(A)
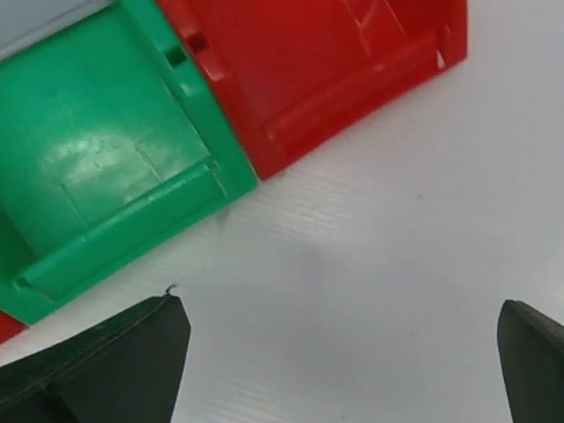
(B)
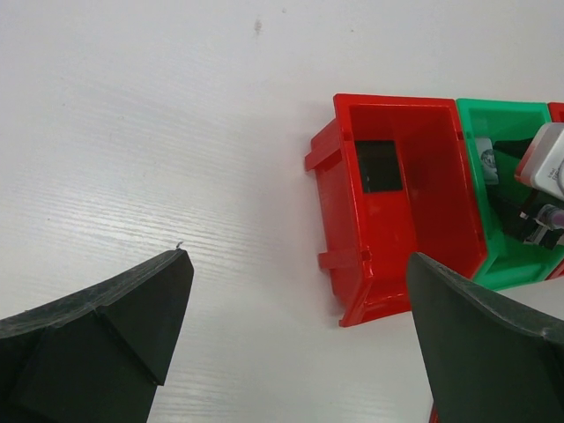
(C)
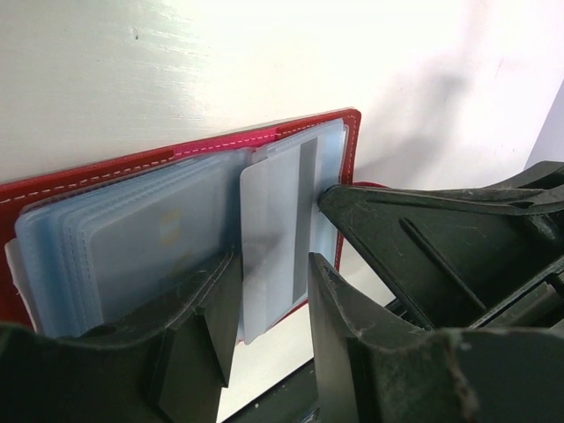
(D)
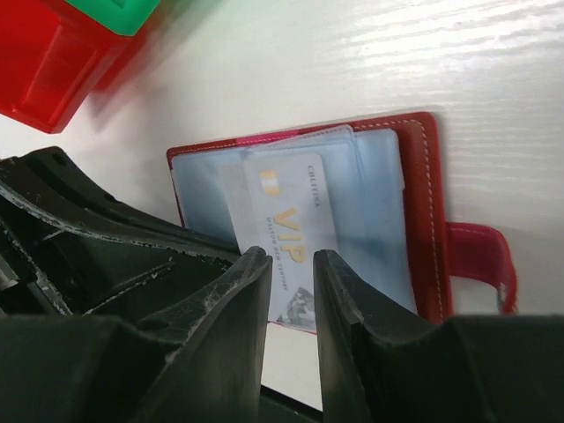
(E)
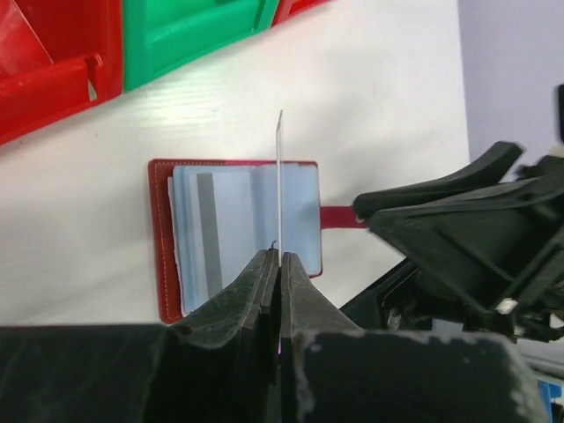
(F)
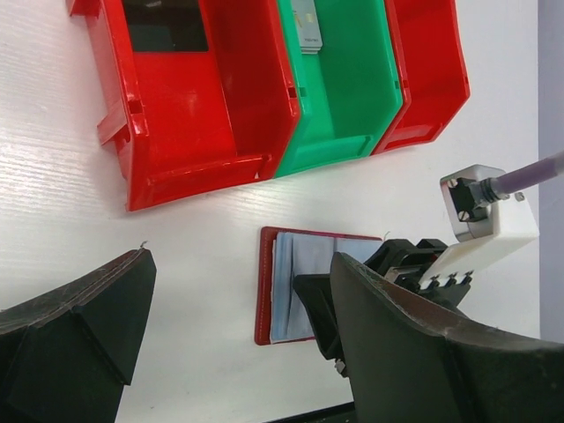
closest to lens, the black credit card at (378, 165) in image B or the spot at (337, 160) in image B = spot at (337, 160) in image B
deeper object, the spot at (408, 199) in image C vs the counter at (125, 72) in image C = spot at (408, 199) in image C
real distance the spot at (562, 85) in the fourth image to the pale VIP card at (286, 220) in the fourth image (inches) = 4.4
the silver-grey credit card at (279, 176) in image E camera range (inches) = 12.0
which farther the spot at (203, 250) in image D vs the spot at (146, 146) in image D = spot at (146, 146) in image D
